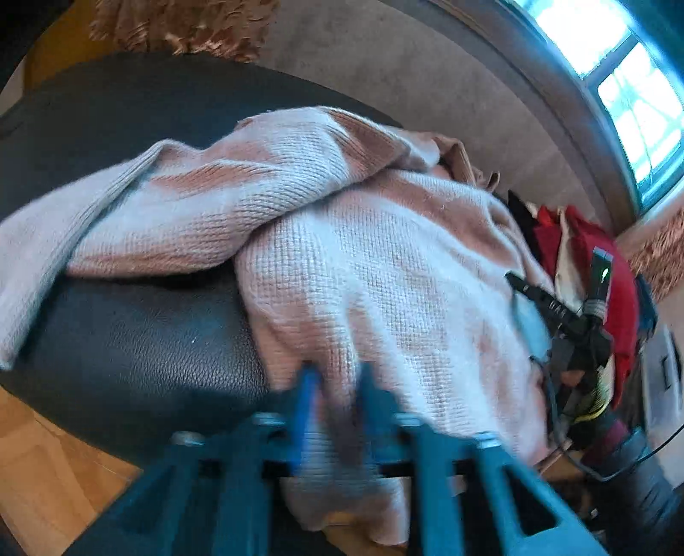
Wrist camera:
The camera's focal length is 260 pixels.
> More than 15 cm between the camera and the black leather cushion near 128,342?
nope
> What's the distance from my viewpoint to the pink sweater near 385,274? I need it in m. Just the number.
0.157
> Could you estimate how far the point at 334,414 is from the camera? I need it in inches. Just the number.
4.2
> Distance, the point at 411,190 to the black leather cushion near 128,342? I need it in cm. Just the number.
22.6
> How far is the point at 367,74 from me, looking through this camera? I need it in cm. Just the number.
45.1
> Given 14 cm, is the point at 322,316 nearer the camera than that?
yep
